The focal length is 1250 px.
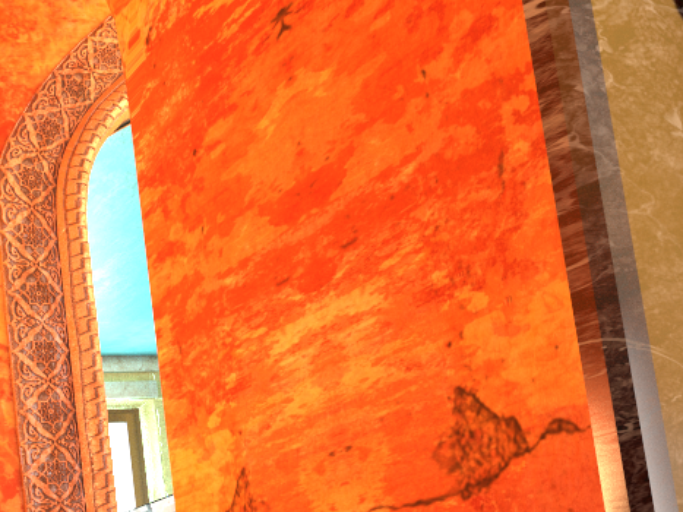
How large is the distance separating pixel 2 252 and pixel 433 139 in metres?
3.08

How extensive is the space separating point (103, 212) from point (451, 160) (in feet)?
24.7

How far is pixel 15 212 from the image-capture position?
4.51m

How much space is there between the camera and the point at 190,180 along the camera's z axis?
7.22 ft

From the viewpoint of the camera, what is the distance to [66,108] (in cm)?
473

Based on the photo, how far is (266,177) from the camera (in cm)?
199

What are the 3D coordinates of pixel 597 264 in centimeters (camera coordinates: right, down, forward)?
(29, 1, 138)

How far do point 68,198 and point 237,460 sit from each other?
8.89ft

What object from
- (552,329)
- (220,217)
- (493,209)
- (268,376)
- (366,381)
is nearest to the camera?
(552,329)

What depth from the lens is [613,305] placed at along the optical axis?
1.37m

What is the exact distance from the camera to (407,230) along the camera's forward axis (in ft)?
5.48

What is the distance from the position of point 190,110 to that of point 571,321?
39.7 inches

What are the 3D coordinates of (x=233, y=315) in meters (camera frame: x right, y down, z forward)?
(-0.17, 0.10, 2.06)

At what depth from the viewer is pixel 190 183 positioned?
2199 mm

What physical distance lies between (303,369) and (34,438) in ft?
8.61

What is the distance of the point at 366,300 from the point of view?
5.72 feet

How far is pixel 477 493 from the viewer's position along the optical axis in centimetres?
152

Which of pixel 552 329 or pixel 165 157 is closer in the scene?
pixel 552 329

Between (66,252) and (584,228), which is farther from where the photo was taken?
(66,252)

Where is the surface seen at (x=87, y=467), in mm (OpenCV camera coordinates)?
(-841, 718, 4313)

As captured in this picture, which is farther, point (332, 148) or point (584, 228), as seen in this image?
point (332, 148)

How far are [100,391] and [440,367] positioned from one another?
2.95 metres

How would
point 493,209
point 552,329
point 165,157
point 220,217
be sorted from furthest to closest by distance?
point 165,157 > point 220,217 > point 493,209 > point 552,329
